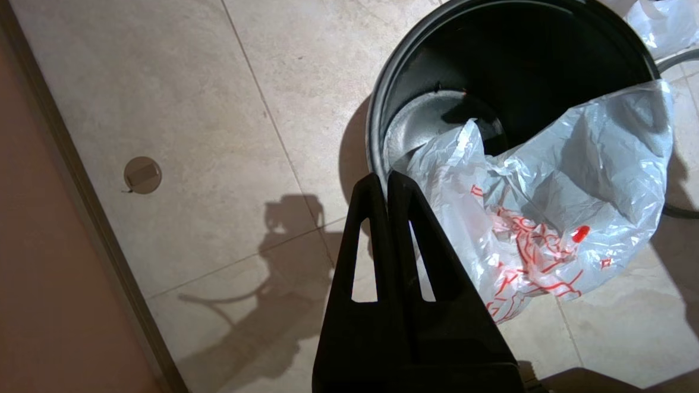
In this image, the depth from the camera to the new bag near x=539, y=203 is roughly 0.383 m.
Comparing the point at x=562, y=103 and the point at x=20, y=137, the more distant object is the point at x=20, y=137.
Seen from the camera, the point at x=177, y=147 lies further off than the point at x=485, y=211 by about 0.222 m.
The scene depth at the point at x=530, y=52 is 0.403 m.
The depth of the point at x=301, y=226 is 0.611 m.
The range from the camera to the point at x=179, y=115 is 0.589 m.
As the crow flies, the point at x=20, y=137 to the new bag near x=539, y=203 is 0.622 m.
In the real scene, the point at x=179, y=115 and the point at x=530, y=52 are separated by 0.484 m, point to point.
